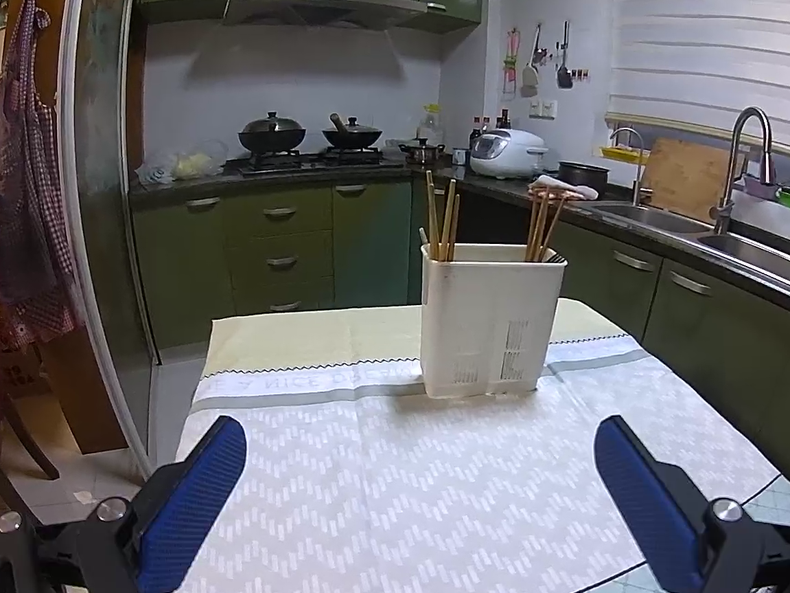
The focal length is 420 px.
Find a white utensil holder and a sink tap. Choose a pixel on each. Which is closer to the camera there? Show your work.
White utensil holder: at (490, 306), depth ≈ 41.6 cm
Sink tap: at (723, 209), depth ≈ 105.3 cm
Depths: 41.6 < 105.3
Answer: white utensil holder
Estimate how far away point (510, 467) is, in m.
0.363
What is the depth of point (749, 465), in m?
0.333
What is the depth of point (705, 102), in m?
1.191
